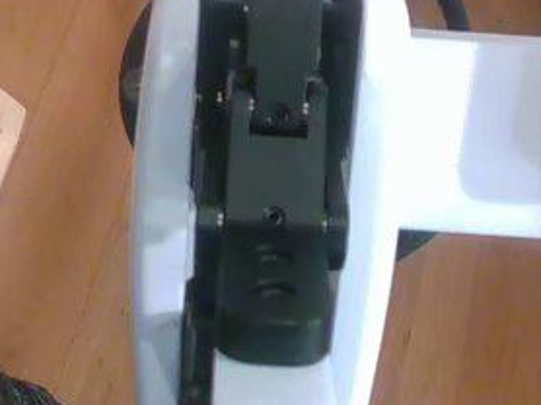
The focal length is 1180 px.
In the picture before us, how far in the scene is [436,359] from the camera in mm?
2492

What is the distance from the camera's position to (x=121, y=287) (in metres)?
1.83

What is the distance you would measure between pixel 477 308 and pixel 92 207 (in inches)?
44.91

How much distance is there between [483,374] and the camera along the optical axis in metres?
2.62

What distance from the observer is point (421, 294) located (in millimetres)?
2486

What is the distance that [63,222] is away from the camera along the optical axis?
5.785ft

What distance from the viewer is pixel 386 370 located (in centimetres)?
234.3

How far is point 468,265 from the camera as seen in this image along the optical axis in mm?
2645

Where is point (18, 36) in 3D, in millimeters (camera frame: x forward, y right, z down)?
(1760, -367, -241)

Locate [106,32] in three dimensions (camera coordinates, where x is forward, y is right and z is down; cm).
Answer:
(189.7, -25.9, -26.7)

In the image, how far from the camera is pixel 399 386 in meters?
2.37

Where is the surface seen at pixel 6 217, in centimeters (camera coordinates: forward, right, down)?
(168.8, -37.3, 2.1)

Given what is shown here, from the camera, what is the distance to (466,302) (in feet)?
8.59
